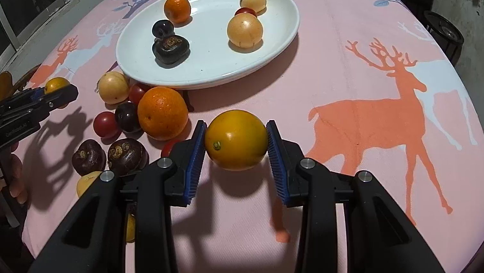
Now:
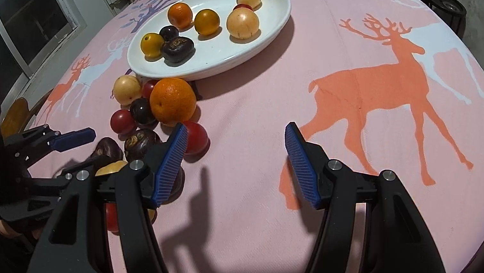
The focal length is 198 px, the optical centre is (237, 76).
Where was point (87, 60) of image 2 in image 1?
[75, 42]
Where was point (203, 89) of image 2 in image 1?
[195, 100]
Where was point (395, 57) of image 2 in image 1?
[398, 91]
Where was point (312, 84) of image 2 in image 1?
[313, 111]
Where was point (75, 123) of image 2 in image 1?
[55, 116]
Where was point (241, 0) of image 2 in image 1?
[245, 2]
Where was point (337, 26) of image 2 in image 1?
[343, 47]
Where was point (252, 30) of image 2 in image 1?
[255, 40]
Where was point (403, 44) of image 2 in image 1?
[406, 78]
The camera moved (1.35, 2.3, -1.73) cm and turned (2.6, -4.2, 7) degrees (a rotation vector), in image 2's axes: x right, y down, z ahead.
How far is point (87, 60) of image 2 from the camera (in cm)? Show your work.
Match in image 1: (75, 42)
Lens distortion: too large to triangulate
Depth ≈ 39.8 cm
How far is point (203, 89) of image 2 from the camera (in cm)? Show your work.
Match in image 1: (195, 100)
Lens distortion: small
Without the rotation = (195, 100) rotated by (-2.6, 4.2, -7) degrees = (213, 113)
Shift in y = 113 − 89 = 24 px
Pixels from centre = 113 − 76 = 37 px
Depth = (focal length × move down − pixels from centre × move ahead) ÷ shift = (198 × 2.3 − 37 × (-1.73)) ÷ 24 = (455.4 − (-64.01)) ÷ 24 = 519.41 ÷ 24 = 21.6 cm
